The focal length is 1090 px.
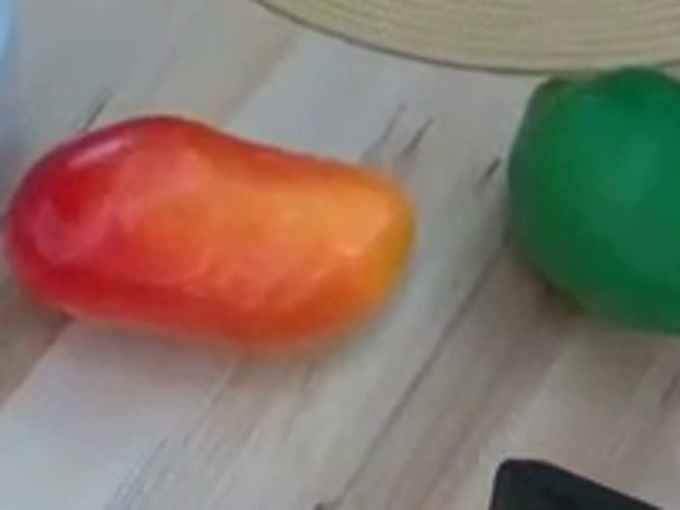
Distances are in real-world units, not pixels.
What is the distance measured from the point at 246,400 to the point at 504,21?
176 mm

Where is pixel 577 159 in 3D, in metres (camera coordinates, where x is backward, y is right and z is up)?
(-0.341, 0.065, 0.027)

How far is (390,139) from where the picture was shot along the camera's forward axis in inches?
15.52

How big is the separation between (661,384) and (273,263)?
0.464 feet

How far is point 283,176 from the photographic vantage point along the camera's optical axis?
31.5cm

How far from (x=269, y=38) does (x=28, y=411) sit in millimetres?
163

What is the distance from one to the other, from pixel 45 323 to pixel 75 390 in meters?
0.024

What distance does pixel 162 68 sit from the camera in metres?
0.386

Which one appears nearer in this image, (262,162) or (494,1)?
(262,162)

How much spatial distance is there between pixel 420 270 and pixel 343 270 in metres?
0.061

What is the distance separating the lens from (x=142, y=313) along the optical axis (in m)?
0.307

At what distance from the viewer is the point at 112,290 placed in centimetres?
30.1

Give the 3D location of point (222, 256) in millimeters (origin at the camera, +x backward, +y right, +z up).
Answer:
(-304, -33, 0)

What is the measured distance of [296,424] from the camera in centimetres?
34.2

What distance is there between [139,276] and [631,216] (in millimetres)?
139

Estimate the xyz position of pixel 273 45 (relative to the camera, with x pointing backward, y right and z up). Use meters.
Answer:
(-0.400, -0.026, 0.075)

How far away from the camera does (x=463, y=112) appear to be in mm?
406

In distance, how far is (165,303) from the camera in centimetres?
30.5

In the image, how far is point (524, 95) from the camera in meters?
0.414
